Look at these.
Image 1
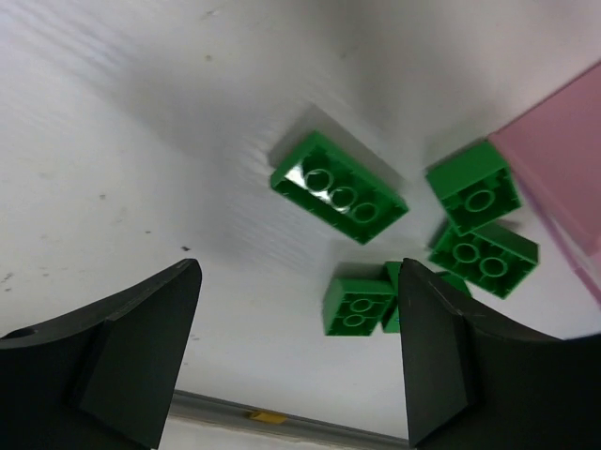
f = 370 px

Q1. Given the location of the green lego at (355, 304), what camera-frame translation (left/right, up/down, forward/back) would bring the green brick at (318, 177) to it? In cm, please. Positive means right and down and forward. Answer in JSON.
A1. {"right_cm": 2.6, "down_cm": 6.9, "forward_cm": 5.8}

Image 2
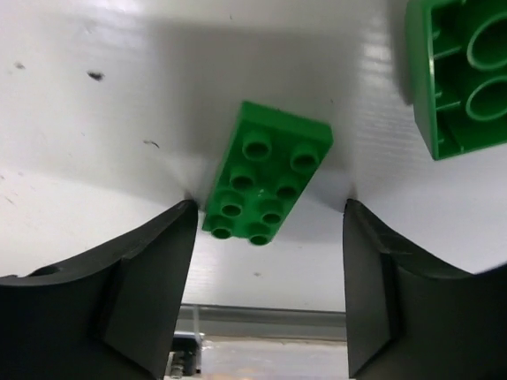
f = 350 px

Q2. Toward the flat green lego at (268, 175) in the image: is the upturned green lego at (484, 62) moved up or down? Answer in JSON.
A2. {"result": "down"}

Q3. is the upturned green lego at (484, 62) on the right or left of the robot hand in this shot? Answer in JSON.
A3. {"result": "right"}

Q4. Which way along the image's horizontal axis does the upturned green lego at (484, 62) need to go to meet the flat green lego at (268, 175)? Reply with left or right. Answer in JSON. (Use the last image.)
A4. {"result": "left"}

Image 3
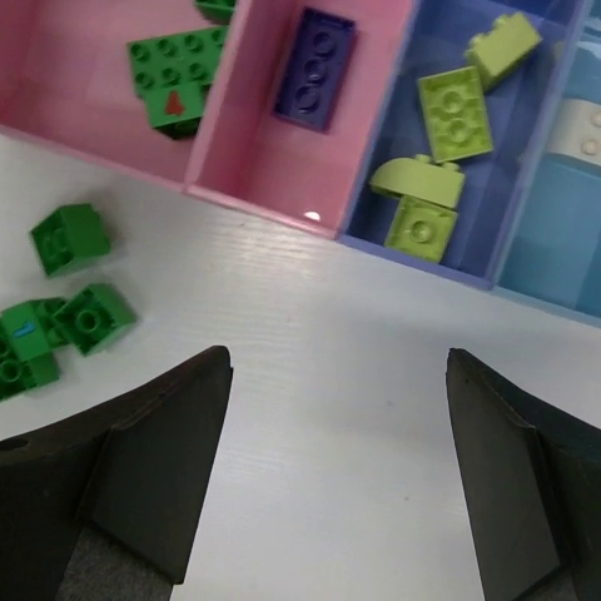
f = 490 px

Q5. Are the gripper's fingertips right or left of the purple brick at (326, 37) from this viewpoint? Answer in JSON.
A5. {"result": "right"}

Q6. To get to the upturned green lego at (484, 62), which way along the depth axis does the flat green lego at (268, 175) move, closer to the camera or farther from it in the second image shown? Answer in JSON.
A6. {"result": "closer"}

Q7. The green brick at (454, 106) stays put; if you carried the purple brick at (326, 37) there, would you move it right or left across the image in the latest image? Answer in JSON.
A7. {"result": "right"}

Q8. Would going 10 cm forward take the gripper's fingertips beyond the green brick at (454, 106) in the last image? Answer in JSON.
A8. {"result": false}

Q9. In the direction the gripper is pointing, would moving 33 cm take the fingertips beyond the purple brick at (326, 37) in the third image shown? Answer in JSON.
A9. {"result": true}

